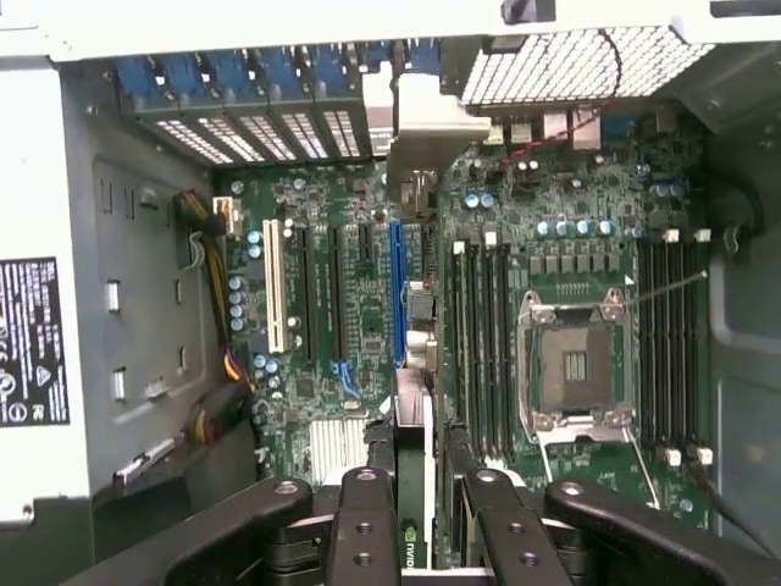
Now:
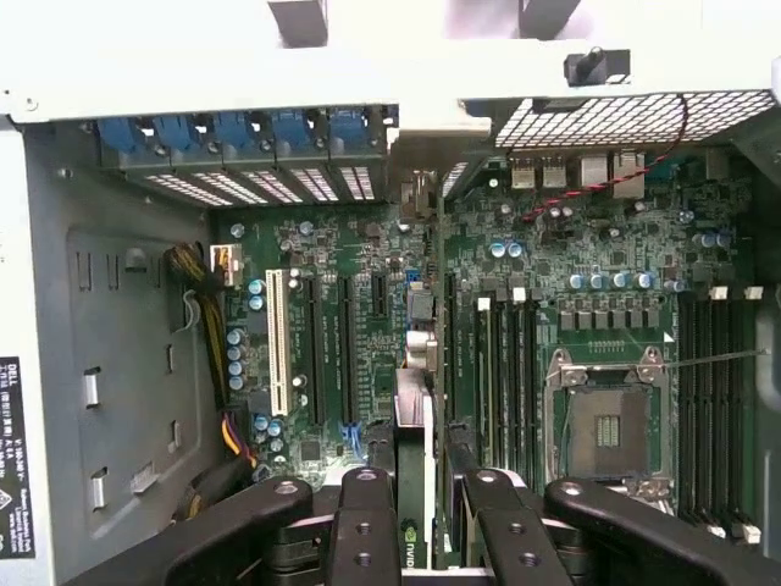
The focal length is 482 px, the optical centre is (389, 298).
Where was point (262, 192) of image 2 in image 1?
[259, 145]
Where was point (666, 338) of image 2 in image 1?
[627, 281]
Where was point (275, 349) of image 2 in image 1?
[271, 292]
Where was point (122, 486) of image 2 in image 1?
[139, 391]
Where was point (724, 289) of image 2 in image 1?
[676, 232]
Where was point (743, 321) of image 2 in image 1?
[697, 264]
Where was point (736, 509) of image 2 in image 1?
[693, 435]
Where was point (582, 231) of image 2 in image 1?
[549, 184]
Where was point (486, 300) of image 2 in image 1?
[460, 244]
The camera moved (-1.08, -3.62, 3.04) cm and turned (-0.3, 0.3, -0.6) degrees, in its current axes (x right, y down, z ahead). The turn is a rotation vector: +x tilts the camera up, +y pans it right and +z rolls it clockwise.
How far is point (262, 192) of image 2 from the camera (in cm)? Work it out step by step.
Same point in image 1: (259, 145)
Lens distortion: small
Without the rotation = (259, 145) rotated by (0.3, -0.3, 0.6) degrees = (258, 141)
Shift in y = 141 - 192 = -51 px
Pixels from centre = 141 - 298 = -157 px
Depth = (focal length * move down - pixels from centre * move ahead) / shift = (482 * (-3.62) - (-157) * 3.04) / (-51) = (-1744.84 - (-477.28)) / (-51) = -1267.56 / (-51) = 24.9 cm
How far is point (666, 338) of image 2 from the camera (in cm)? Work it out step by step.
Same point in image 1: (627, 281)
Lens distortion: small
Without the rotation = (627, 281) rotated by (0.3, -0.3, 0.6) degrees = (624, 281)
Shift in y = 281 - 338 = -57 px
Pixels from centre = 281 - 298 = -17 px
Depth = (focal length * move down - pixels from centre * move ahead) / shift = (482 * (-3.62) - (-17) * 3.04) / (-57) = (-1744.84 - (-51.68)) / (-57) = -1693.16 / (-57) = 29.7 cm
